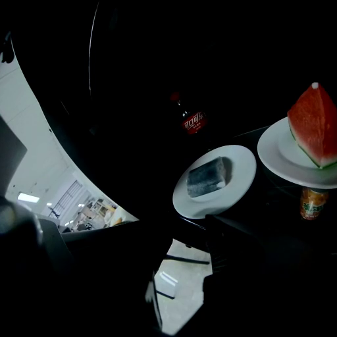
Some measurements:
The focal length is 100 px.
Does the gap between the lens and the cola bottle seen at (x=194, y=122) exceed 4 inches? Answer yes or no. -> Yes
Does the gap between the lens and the white plate seen at (x=233, y=164) exceed 2 inches? Answer yes or no. -> Yes
Does the gap between the lens and point (x=232, y=172) exceed 5.9 inches? Answer yes or no. -> No
Does the gap between the lens and point (x=170, y=98) exceed 5 inches? Answer yes or no. -> Yes
Does the gap between the lens and point (x=110, y=213) exceed 200 inches? Answer yes or no. -> No
Does the gap between the lens and point (x=100, y=213) exceed 70 inches? Answer yes or no. -> Yes
Give me the range from the camera to point (x=187, y=126). A rough figure will do. Don't use digits. -> Seven inches
